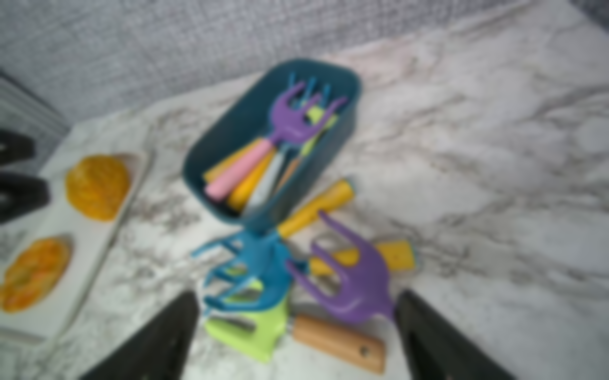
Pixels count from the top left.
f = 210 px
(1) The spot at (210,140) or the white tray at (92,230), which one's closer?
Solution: The spot at (210,140)
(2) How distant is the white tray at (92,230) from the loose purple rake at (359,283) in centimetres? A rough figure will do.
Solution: 46 centimetres
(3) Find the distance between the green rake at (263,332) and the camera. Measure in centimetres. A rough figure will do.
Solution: 21 centimetres
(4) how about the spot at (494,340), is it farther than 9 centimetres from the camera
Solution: Yes
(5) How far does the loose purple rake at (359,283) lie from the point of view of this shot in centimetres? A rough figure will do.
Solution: 20 centimetres
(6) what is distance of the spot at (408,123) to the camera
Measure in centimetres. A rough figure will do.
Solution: 30 centimetres
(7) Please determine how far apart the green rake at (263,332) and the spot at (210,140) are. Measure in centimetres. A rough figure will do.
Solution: 24 centimetres
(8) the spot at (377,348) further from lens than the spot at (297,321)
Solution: No
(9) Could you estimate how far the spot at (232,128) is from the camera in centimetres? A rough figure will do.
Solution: 33 centimetres
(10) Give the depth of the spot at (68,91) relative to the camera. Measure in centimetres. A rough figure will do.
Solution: 55 centimetres
